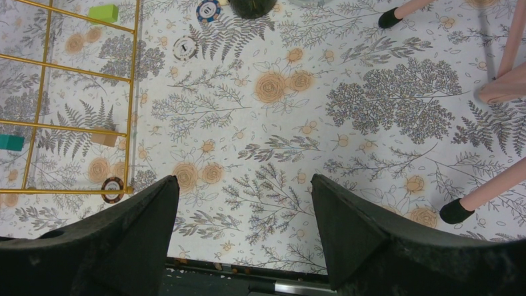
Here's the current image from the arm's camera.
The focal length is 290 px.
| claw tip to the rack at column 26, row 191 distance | 431 millimeters |
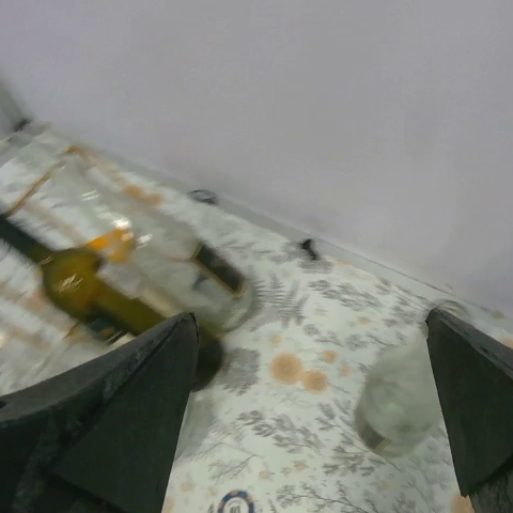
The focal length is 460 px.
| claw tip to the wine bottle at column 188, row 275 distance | 412 millimeters |
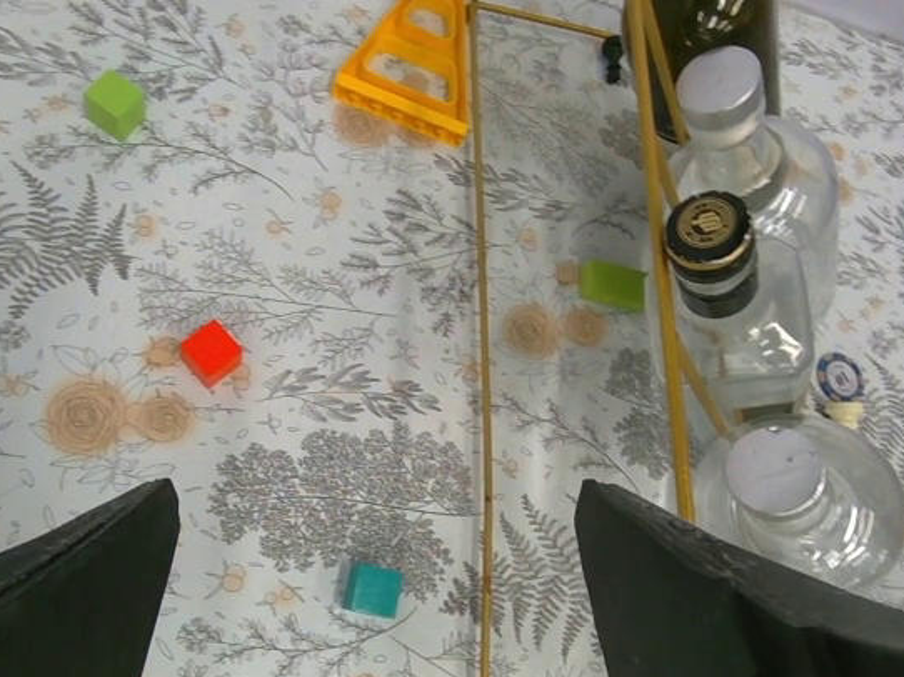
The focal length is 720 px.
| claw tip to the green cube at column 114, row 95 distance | 376 millimeters |
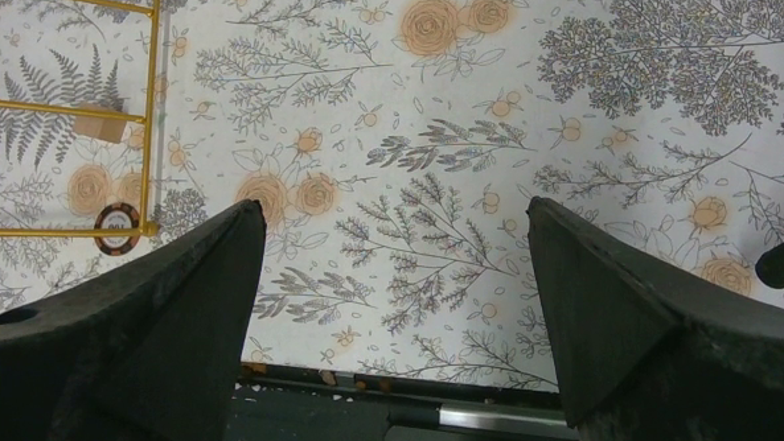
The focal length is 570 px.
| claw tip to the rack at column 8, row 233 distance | 409 millimeters |
